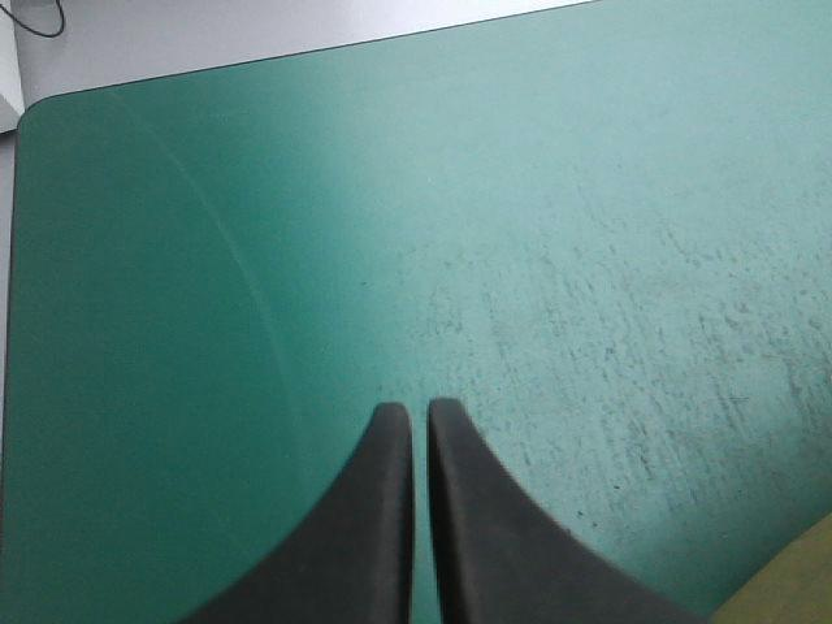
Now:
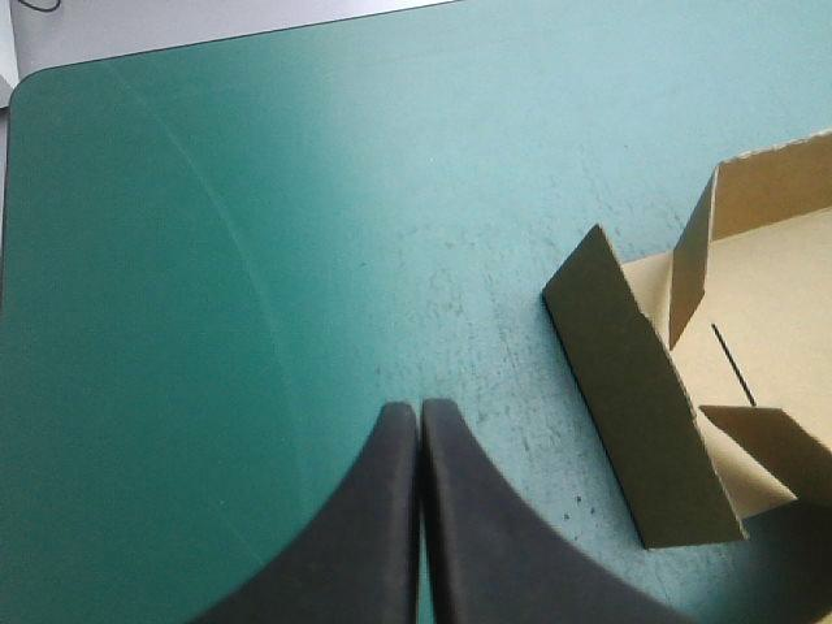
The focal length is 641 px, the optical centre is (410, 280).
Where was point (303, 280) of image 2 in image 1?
[304, 299]
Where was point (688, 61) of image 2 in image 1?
[678, 83]
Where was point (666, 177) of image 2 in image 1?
[659, 195]
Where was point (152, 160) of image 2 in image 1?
[156, 183]
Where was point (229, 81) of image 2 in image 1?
[231, 105]
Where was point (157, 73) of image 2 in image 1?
[161, 98]
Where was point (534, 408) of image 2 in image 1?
[534, 424]
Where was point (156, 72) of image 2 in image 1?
[159, 97]
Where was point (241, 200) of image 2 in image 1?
[243, 222]
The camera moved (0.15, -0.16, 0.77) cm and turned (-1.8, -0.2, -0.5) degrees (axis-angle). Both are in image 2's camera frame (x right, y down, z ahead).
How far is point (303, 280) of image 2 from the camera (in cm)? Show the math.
In image 1: (304, 299)
Lens distortion: small
Corrected for the turn = (304, 299) rotated by (1.8, 0.2, 0.5) degrees = (306, 278)
Shift in x = 306 - 303 = 3 px, too small to triangulate
Estimated depth ~ 47.8 cm
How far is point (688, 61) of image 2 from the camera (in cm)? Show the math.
In image 1: (678, 83)
Lens distortion: small
Corrected for the turn = (678, 83) rotated by (1.8, 0.2, 0.5) degrees = (685, 63)
Shift in x = 685 - 688 = -3 px, too small to triangulate
Estimated depth ~ 55.2 cm
